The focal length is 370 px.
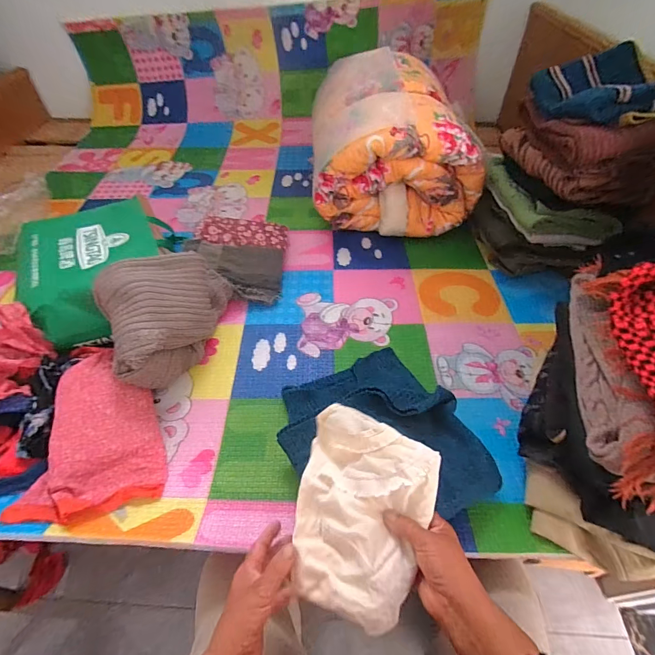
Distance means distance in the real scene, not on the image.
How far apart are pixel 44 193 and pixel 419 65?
1215mm

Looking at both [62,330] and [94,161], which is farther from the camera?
[94,161]

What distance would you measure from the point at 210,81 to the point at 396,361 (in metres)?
1.563

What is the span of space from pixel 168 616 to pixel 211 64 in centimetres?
194.9

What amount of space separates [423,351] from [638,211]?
504 mm

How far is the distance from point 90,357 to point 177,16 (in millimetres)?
1499

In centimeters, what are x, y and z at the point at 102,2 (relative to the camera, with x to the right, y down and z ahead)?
(-103.6, -149.8, 169.1)

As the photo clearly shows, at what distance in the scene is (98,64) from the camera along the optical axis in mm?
1595

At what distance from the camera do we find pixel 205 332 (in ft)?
2.491

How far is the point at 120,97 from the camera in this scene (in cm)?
165.3

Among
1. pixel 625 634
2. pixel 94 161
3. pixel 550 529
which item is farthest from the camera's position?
pixel 94 161

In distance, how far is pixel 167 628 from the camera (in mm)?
916

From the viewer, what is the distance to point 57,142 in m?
1.810

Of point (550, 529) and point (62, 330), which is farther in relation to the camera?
point (62, 330)

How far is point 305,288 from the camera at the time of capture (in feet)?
2.992

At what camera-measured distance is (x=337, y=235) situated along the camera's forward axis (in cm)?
107.5

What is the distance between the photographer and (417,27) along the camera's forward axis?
4.727 feet

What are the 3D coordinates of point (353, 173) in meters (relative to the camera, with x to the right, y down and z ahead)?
(0.066, -0.395, 0.939)

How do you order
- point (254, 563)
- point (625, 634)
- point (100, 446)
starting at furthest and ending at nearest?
point (625, 634) → point (100, 446) → point (254, 563)

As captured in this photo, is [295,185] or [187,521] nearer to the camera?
[187,521]

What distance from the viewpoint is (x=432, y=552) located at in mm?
396

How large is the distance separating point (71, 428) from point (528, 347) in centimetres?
87.7

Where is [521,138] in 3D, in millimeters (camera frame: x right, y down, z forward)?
(470, -459, 888)
